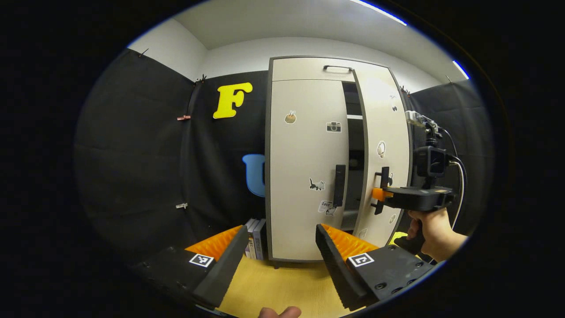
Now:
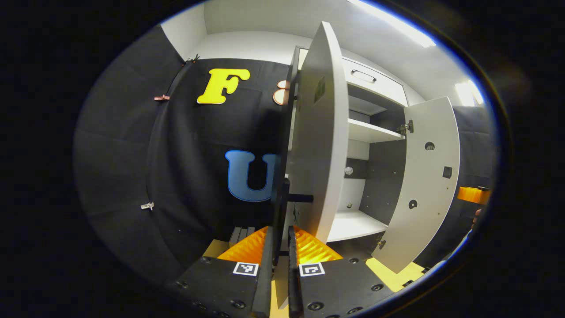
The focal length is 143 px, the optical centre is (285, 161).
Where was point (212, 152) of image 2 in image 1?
[234, 157]
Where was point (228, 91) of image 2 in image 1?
[237, 104]
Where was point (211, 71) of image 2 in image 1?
[219, 89]
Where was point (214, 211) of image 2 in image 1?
[237, 207]
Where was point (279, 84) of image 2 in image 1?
hidden
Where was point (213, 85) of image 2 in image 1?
[223, 101]
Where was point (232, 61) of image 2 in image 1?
[235, 76]
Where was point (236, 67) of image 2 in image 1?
[239, 82]
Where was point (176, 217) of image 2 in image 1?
[205, 214]
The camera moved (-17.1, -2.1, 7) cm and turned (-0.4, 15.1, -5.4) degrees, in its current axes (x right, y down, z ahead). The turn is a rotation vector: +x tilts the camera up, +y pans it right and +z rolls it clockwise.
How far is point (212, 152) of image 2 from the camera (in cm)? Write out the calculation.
Match in image 1: (234, 157)
Lens distortion: too large to triangulate
Depth ~ 69.1 cm
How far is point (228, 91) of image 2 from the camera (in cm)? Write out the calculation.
Match in image 1: (237, 104)
Lens distortion: too large to triangulate
Depth ~ 68.5 cm
